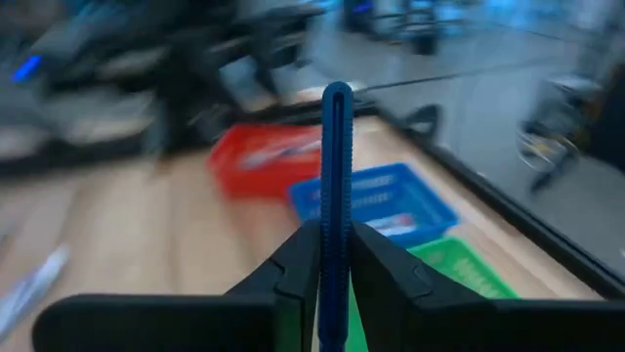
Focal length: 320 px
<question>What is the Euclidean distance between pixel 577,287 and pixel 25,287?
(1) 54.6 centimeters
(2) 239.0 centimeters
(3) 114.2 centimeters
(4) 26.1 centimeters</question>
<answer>(1)</answer>
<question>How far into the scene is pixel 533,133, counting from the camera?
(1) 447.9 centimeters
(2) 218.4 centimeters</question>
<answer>(2)</answer>
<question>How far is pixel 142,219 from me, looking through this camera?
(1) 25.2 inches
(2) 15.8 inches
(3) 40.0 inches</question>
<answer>(2)</answer>
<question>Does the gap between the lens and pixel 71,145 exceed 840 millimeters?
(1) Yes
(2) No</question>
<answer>(2)</answer>
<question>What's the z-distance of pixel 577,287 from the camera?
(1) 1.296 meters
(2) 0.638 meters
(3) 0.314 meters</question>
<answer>(3)</answer>
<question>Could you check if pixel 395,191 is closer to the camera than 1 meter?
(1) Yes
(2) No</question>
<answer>(1)</answer>
